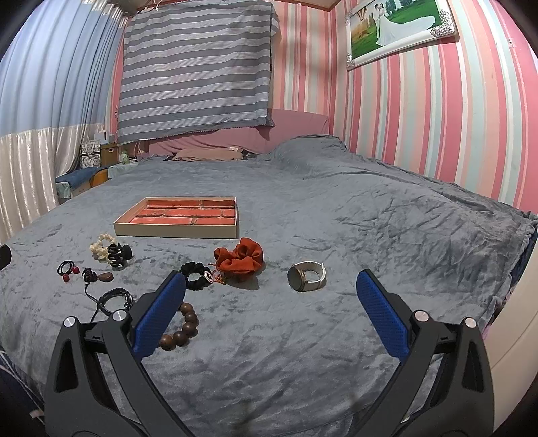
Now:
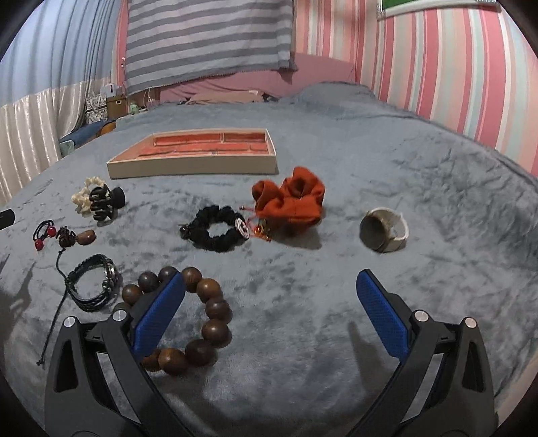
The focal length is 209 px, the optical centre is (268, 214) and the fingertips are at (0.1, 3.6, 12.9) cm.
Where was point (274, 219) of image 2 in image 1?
[226, 271]
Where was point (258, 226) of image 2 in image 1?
[218, 275]
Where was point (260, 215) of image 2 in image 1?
[219, 269]
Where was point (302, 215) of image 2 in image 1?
[241, 269]
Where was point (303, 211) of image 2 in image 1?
[242, 267]
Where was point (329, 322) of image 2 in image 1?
[253, 329]
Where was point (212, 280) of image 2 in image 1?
[189, 303]
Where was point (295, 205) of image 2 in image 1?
[237, 263]
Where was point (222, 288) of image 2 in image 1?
[194, 308]
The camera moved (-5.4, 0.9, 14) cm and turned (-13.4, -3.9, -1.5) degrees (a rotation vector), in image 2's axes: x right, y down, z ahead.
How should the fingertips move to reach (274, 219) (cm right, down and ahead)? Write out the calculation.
In image 1: (226, 271)
Lens distortion: too large to triangulate
Depth by eye ≈ 20.7 cm
Right of the camera = (x - centre x) * depth / focal length = (274 - 268) * 20.7 / 209 = 0.6 cm
Down from the camera = (y - centre y) * depth / focal length = (219 - 214) * 20.7 / 209 = 0.5 cm
Offset = (right, down, depth) - fingertips = (0.6, 0.5, 20.7) - (0.1, 3.6, 12.9) = (0.5, -3.1, 7.8) cm
If I closed now, would that point be between the fingertips? no
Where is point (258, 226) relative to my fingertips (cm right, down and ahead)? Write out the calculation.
In image 1: (218, 275)
Lens distortion: too large to triangulate
Depth by eye ≈ 23.5 cm
Right of the camera = (x - centre x) * depth / focal length = (258 - 268) * 23.5 / 209 = -1.1 cm
Down from the camera = (y - centre y) * depth / focal length = (226 - 214) * 23.5 / 209 = 1.3 cm
Offset = (right, down, depth) - fingertips = (-1.1, 1.3, 23.5) - (0.1, 3.6, 12.9) = (-1.2, -2.3, 10.6) cm
If I closed now, would that point be between the fingertips? no
